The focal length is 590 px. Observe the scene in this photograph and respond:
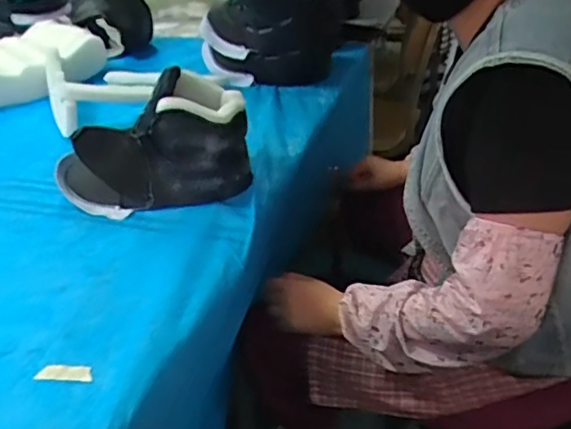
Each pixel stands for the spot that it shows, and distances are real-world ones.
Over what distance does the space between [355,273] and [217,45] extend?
505 mm

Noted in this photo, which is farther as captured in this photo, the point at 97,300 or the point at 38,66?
the point at 38,66

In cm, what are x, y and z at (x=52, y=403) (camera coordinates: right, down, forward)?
(-21.4, 17.3, 54.2)

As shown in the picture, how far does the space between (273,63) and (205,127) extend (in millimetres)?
370

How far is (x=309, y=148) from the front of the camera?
3.036 feet

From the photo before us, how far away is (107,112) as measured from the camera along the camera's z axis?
97.4cm

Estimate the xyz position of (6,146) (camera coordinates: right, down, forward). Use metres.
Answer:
(-0.487, -0.118, 1.027)

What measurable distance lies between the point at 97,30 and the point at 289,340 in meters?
0.911

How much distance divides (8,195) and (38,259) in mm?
192

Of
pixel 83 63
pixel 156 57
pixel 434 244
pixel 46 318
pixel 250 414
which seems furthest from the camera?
pixel 156 57

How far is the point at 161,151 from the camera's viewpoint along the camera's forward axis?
2.539 feet

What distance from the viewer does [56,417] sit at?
52.8 centimetres

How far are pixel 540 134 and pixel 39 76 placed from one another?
874mm

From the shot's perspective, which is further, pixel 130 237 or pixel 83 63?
pixel 83 63

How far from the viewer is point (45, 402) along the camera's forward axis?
542 mm

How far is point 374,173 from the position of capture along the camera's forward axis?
3.784ft

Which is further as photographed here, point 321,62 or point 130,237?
point 321,62

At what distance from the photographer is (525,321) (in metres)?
0.633

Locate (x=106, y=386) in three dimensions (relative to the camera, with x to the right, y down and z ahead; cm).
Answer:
(-16.8, 16.1, 55.2)

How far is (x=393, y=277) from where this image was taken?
1.073 metres

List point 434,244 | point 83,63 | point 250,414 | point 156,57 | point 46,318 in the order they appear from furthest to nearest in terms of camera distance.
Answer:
point 156,57 → point 83,63 → point 250,414 → point 434,244 → point 46,318

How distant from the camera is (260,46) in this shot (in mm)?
1056

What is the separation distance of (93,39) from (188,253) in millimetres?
653
